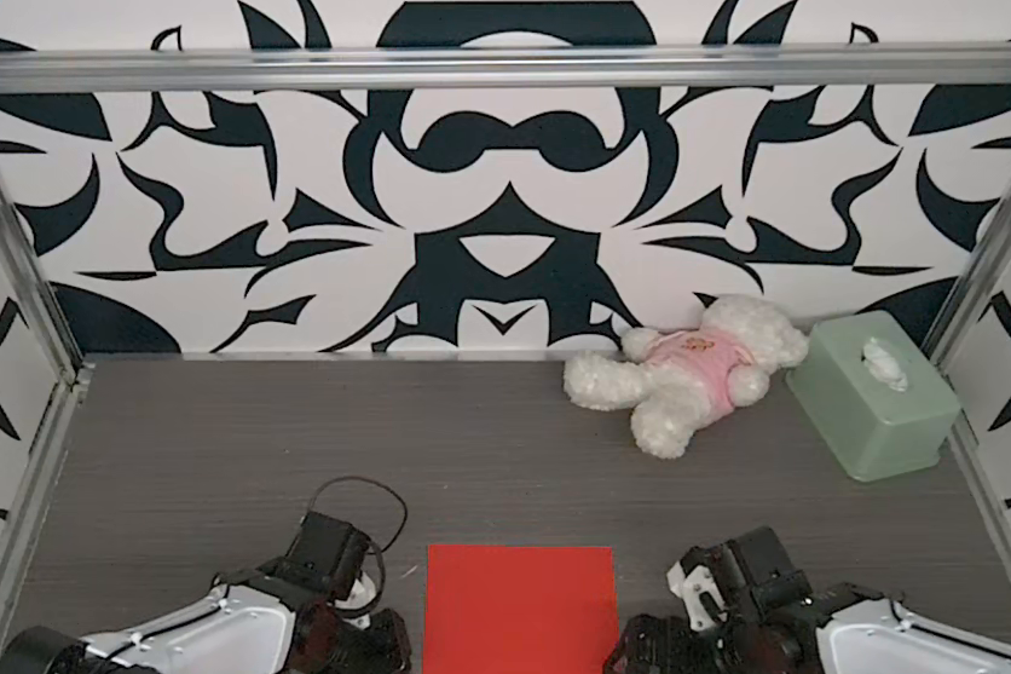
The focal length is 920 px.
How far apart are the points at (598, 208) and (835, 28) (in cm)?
30.6
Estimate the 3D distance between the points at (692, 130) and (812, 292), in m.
0.30
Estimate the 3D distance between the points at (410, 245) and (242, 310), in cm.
24.7
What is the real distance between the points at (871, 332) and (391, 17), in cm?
67.6
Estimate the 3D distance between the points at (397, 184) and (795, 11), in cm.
45.5
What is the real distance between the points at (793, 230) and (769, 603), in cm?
56.9
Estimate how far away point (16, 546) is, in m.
1.08
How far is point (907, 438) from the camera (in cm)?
107.3
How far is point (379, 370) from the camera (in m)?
1.25
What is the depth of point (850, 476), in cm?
110.7
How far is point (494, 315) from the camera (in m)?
1.22
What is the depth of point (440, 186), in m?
1.07
